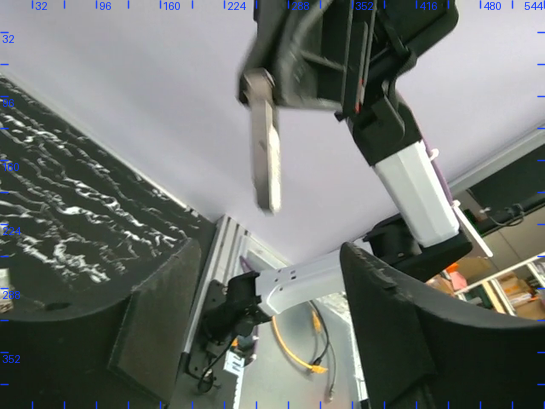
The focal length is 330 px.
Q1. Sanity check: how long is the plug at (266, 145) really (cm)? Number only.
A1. 6.2

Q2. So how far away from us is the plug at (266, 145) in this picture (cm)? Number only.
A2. 14.4

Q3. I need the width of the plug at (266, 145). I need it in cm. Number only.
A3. 1.3

